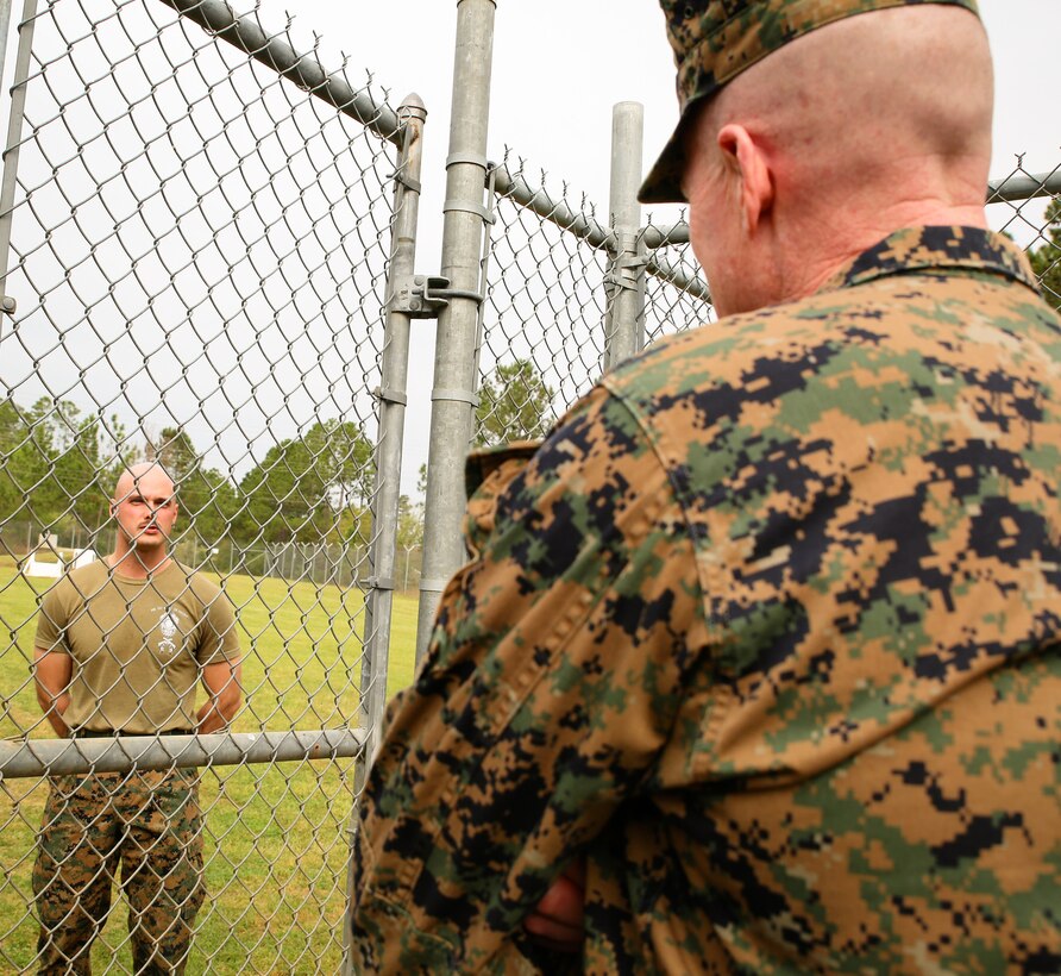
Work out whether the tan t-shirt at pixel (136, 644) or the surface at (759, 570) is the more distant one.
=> the tan t-shirt at pixel (136, 644)
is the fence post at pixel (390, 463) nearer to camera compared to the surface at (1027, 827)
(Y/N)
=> N
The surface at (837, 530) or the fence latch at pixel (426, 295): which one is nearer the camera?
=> the surface at (837, 530)
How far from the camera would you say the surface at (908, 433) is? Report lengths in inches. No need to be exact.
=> 63 in
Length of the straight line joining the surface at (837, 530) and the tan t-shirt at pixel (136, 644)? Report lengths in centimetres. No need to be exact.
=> 277 cm
